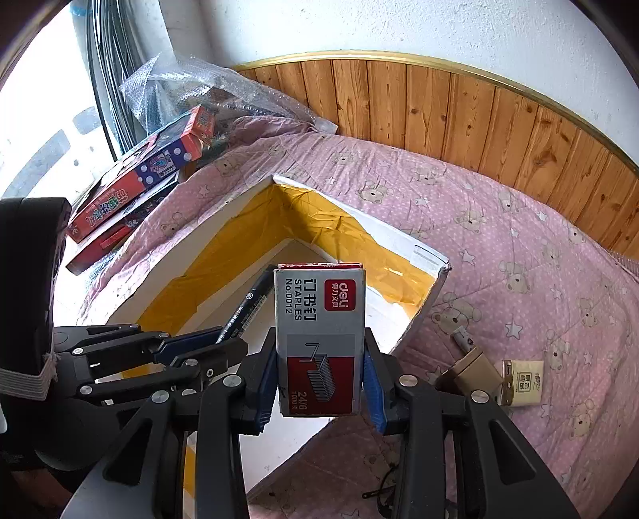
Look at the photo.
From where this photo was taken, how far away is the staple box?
That's 9.9 centimeters.
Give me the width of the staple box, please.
Close to 3.7 centimeters.
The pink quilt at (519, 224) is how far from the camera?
I'd say 33.6 centimeters.
